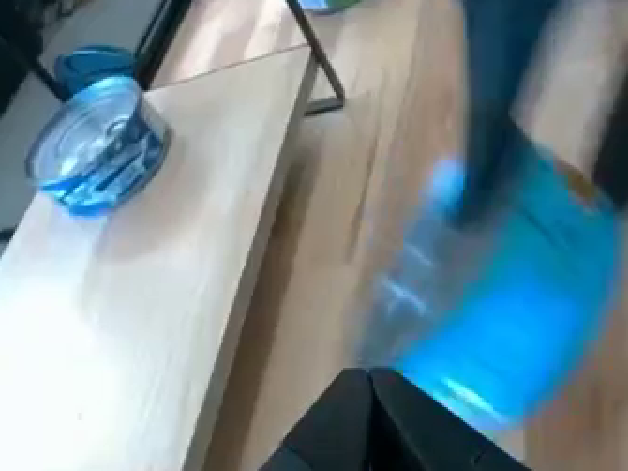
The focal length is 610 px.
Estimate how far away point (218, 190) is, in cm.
32.2
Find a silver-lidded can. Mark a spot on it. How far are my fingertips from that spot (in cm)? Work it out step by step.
Where the fingertips would meet: at (373, 399), depth ≈ 11.0 cm
Silver-lidded can: at (98, 149), depth ≈ 33.7 cm
Ahead = object depth − fingertip depth = 33.7 − 11.0 = 22.7 cm
Right of the fingertips ≈ -13.2 cm
Down from the fingertips ≈ -9.9 cm
Straight-line distance = √(ahead² + right² + down²) = √(22.7² + (-13.2)² + (-9.9)²) = 28.1 cm
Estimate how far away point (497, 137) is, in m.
0.157
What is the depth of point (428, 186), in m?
0.318
